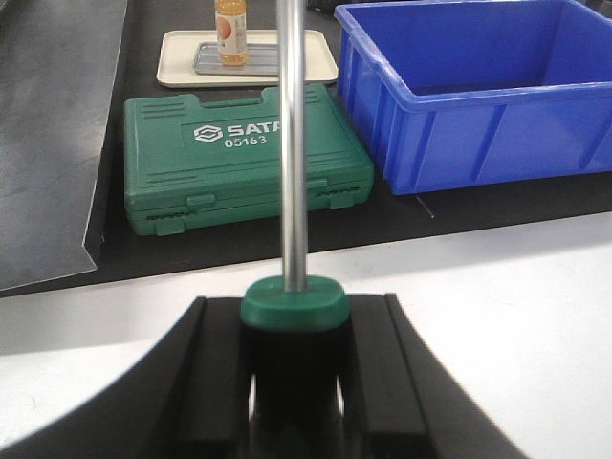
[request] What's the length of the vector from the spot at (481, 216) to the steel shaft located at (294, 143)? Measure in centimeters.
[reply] ~68.5 cm
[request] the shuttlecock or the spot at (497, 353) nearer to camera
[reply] I can't see the shuttlecock here.
